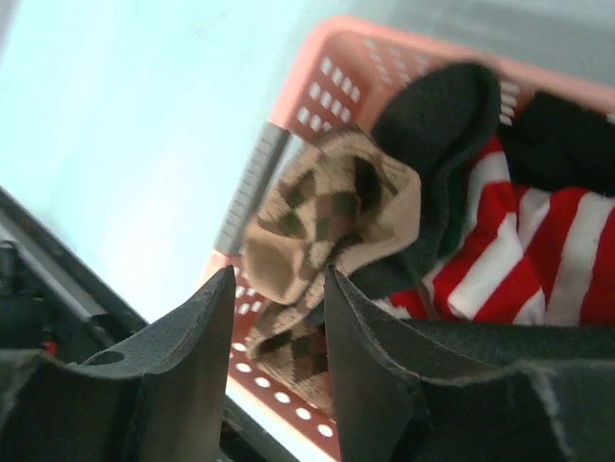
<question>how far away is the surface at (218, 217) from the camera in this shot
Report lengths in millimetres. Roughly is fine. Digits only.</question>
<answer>342</answer>
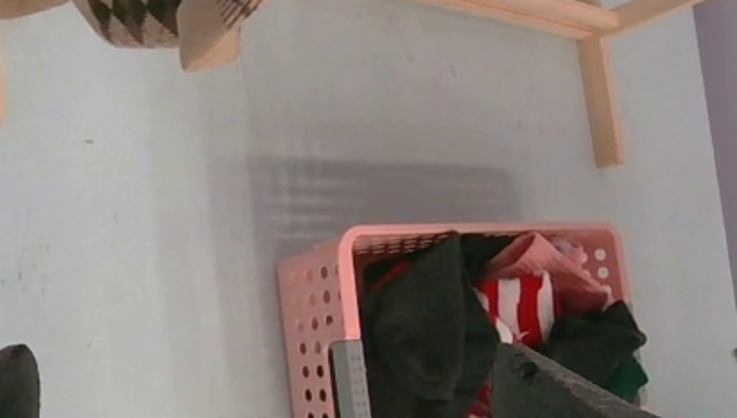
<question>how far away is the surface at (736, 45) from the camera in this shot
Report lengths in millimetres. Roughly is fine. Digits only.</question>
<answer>1020</answer>
